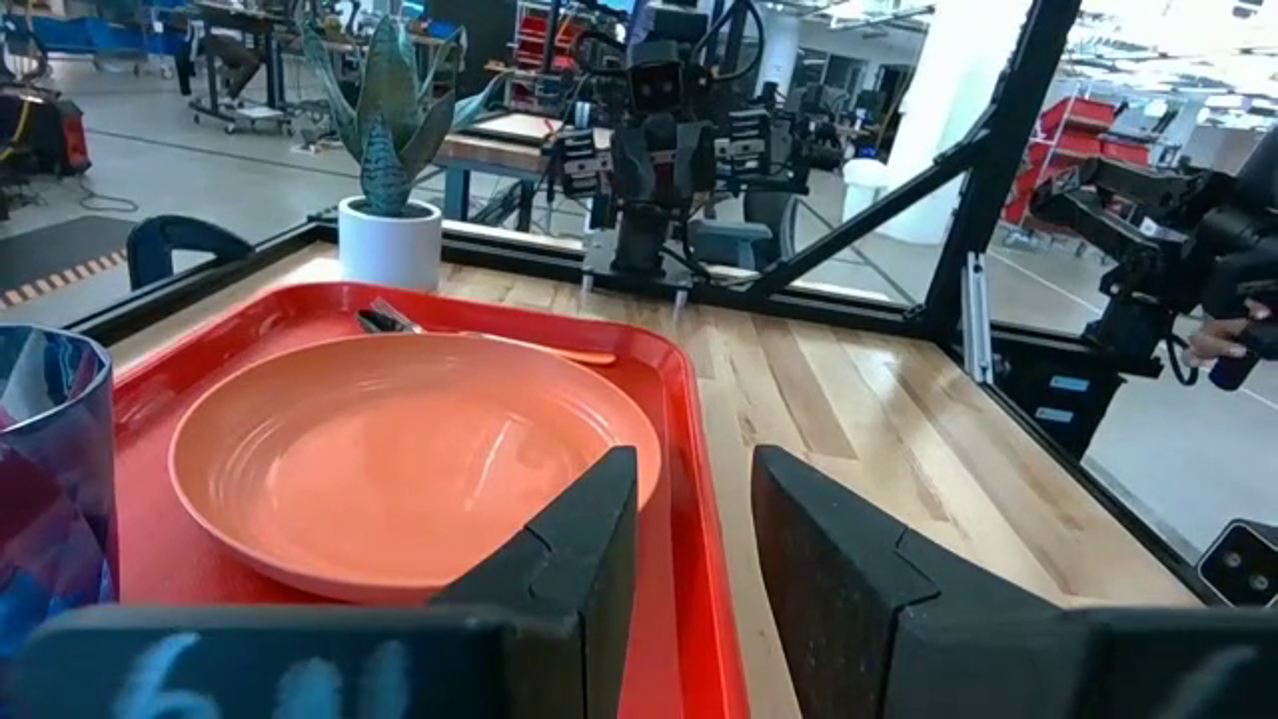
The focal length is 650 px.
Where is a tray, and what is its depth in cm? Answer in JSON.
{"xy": [685, 682], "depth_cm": 27.0}
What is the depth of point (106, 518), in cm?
22.0
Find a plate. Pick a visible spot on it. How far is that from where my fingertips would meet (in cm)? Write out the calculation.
Where the fingertips would meet: pixel (704, 478), depth ≈ 11.0 cm
Plate: pixel (370, 456), depth ≈ 38.2 cm
Forward = object depth − fingertip depth = 38.2 − 11.0 = 27.2 cm
Right of the fingertips ≈ -17.2 cm
Down from the fingertips ≈ 3.5 cm
Total distance = √(forward² + right² + down²) = √(27.2² + (-17.2)² + 3.5²) = 32.4 cm
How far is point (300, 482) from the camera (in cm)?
35.0
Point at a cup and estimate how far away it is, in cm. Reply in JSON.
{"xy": [60, 552], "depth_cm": 20.5}
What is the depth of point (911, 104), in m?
4.295
